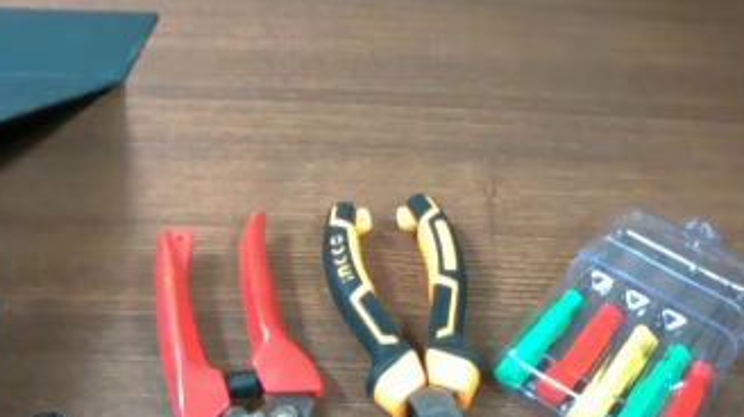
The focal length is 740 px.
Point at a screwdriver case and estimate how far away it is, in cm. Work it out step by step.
Position in the image: (615, 361)
Edge pixels: (563, 279), (723, 382)
Apparent size = √((723 - 563)² + (382 - 279)²) = 190 px
Physical size ≈ 7.3 cm
Distance = focal length · physical size / apparent size = 740 · 7.3 / 190 = 28.4 cm
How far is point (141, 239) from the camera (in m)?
0.326
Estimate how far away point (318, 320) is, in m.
0.298
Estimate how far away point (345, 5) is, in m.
0.497
